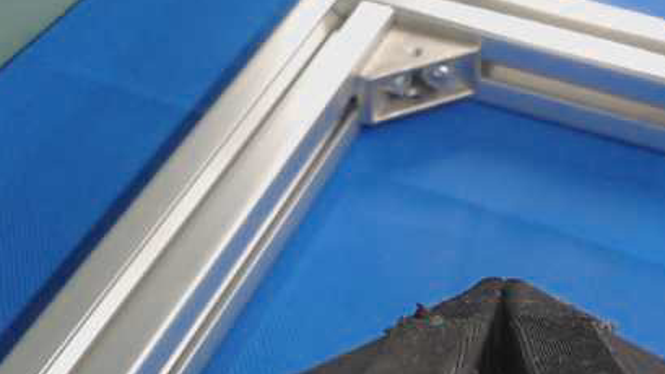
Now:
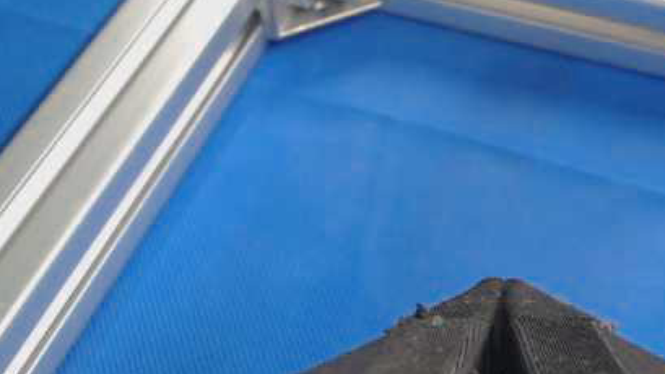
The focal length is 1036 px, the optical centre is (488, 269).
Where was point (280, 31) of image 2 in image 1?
[374, 117]
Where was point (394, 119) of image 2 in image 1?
[481, 206]
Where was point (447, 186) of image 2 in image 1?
[533, 274]
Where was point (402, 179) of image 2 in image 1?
[489, 266]
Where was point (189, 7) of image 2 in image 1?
[292, 91]
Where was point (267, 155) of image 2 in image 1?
[358, 236]
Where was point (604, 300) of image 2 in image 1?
out of view
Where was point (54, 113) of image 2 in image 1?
[163, 189]
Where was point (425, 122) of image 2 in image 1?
[511, 210]
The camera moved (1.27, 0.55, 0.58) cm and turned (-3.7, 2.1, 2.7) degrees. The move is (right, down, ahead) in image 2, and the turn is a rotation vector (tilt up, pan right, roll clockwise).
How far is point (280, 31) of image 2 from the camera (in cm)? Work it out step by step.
Match in image 1: (374, 117)
Lens distortion: small
Without the rotation = (374, 117) rotated by (3.7, -2.1, -2.7) degrees = (325, 54)
Parallax in x = 325 − 280 = 45 px
Pixels from centre = 325 − 488 = -163 px
Depth = (focal length × move right − pixels from centre × move ahead) ÷ parallax = (1036 × 1.27 − (-163) × 0.58) ÷ 45 = (1315.72 − (-94.54)) ÷ 45 = 1410.26 ÷ 45 = 31.3 cm
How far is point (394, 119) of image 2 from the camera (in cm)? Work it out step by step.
Match in image 1: (481, 206)
Lens distortion: small
Without the rotation = (481, 206) rotated by (3.7, -2.1, -2.7) degrees = (438, 140)
Parallax in x = 438 − 394 = 44 px
Pixels from centre = 438 − 488 = -50 px
Depth = (focal length × move right − pixels from centre × move ahead) ÷ parallax = (1036 × 1.27 − (-50) × 0.58) ÷ 44 = (1315.72 − (-29)) ÷ 44 = 1344.72 ÷ 44 = 30.6 cm
